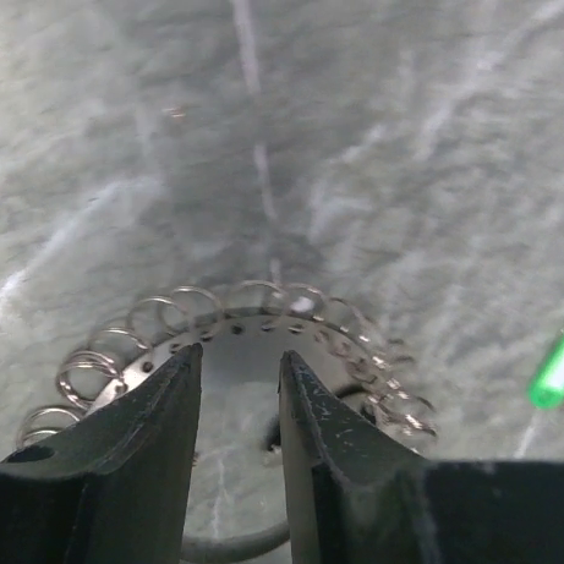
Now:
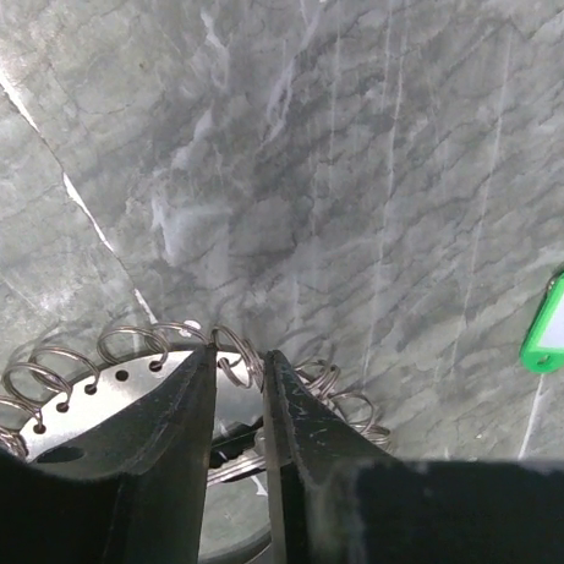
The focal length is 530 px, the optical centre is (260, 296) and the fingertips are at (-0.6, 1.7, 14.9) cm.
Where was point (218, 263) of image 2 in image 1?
[345, 251]
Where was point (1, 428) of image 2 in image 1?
[110, 360]
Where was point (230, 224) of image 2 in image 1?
[365, 220]
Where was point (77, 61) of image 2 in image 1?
[307, 54]
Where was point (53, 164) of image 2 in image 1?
[255, 130]
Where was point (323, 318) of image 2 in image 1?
[405, 322]
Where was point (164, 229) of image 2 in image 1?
[316, 210]
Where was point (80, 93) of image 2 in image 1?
[298, 80]
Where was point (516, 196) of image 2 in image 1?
[559, 254]
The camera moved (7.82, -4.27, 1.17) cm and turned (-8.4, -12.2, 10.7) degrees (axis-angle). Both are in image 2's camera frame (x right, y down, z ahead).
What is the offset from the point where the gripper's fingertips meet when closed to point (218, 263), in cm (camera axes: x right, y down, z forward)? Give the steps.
Same point in image 1: (345, 251)
Lens distortion: small
Corrected for the turn = (345, 251) rotated by (8.4, 12.2, -10.7) degrees = (452, 139)
Disparity in x = 452 - 218 = 234 px
Pixels from centre = 452 - 260 = 192 px
Depth = (focal length · move right - pixels from centre · move ahead) / disparity = (530 · 7.82 - 192 · 1.17) / 234 = (4144.6 - 224.64) / 234 = 3919.96 / 234 = 16.8 cm
Right of the camera = (x - centre x) · depth / focal length = (218 - 260) · 16.8 / 530 = -1.3 cm
Down from the camera = (y - centre y) · depth / focal length = (263 - 296) · 16.8 / 530 = -1.0 cm
Offset = (right, down, depth) - fingertips = (-1.3, -1.0, 16.8) - (-0.6, 1.7, 14.9) = (-0.7, -2.7, 1.9) cm
Would the fingertips close on that exact spot? no
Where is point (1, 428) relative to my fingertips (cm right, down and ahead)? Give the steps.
Same point in image 1: (110, 360)
Lens distortion: small
Corrected for the turn = (110, 360) rotated by (8.4, 12.2, -10.7) degrees = (234, 297)
Disparity in x = 234 - 1 = 233 px
Pixels from centre = 234 - 260 = -26 px
Depth = (focal length · move right - pixels from centre · move ahead) / disparity = (530 · 7.82 - (-26) · 1.17) / 233 = (4144.6 - (-30.42)) / 233 = 4175.02 / 233 = 17.9 cm
Right of the camera = (x - centre x) · depth / focal length = (1 - 260) · 17.9 / 530 = -8.7 cm
Down from the camera = (y - centre y) · depth / focal length = (428 - 296) · 17.9 / 530 = 4.5 cm
Offset = (right, down, depth) - fingertips = (-8.7, 4.5, 17.9) - (-0.6, 1.7, 14.9) = (-8.1, 2.8, 3.0) cm
Would the fingertips close on that exact spot? no
